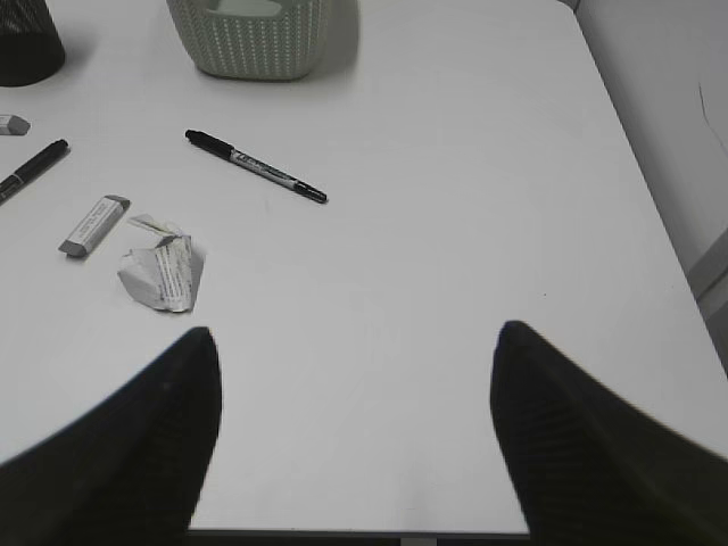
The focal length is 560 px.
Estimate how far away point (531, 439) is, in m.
0.10
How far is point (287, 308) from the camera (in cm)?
38.6
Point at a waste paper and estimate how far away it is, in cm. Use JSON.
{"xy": [164, 274], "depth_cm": 38.0}
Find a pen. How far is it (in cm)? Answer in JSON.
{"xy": [256, 166], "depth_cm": 46.0}
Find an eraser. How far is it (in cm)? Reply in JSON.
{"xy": [92, 223], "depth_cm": 40.9}
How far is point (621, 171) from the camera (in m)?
0.49
